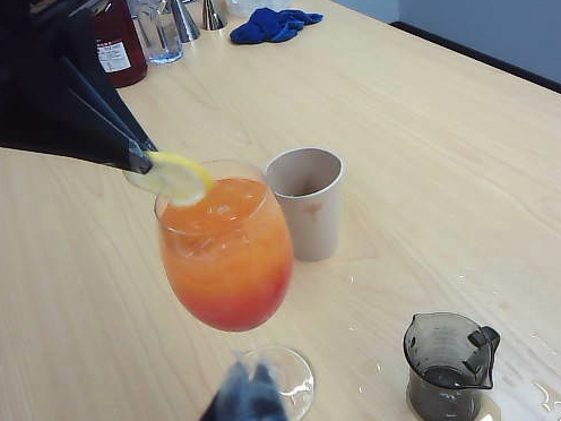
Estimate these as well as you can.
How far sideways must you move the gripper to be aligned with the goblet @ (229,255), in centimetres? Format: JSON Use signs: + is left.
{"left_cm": 3}

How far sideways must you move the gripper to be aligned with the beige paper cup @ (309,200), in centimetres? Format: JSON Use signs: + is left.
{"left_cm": -1}

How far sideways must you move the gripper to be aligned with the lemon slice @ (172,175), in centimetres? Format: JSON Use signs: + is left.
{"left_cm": 7}

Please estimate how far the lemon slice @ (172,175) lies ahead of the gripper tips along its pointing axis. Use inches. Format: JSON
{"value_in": 7}

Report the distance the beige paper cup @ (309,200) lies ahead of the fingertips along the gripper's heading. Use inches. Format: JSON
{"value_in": 12}

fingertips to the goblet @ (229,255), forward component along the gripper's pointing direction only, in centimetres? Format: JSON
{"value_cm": 15}

